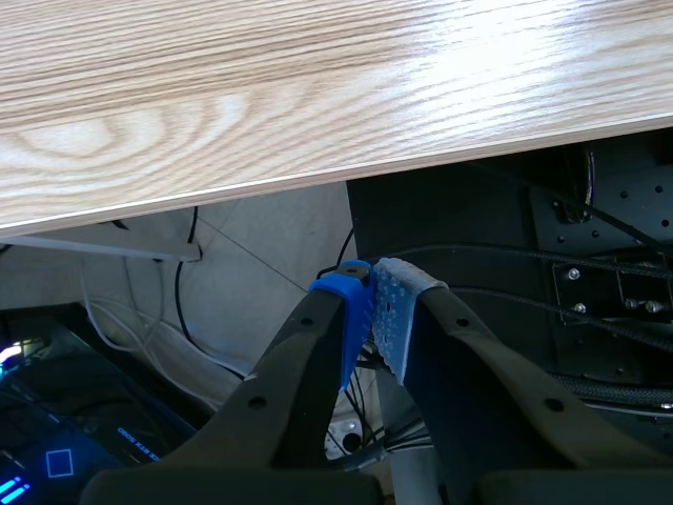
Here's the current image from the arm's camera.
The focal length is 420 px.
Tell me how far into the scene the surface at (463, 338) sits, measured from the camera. ~0.081 m
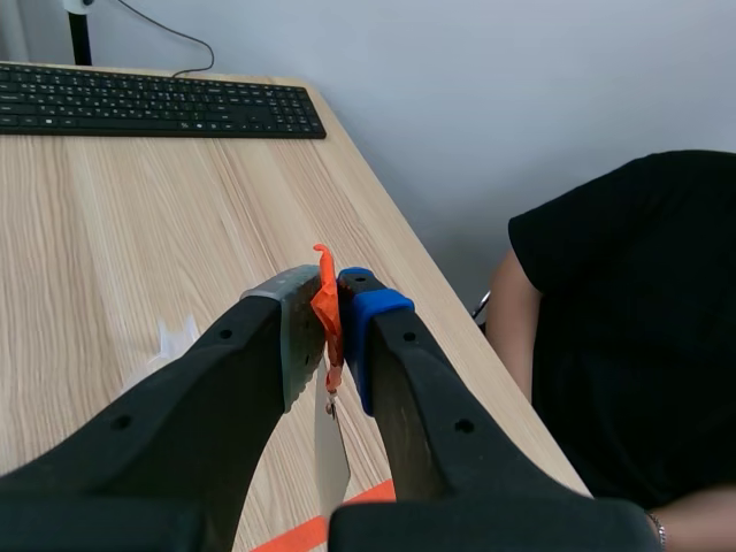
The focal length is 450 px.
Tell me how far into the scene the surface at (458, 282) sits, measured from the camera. ~1.073 m
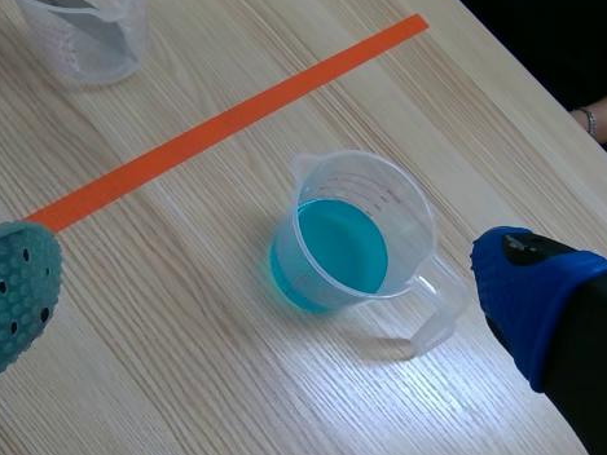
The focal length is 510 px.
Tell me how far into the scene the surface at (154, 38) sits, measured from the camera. ~0.414 m
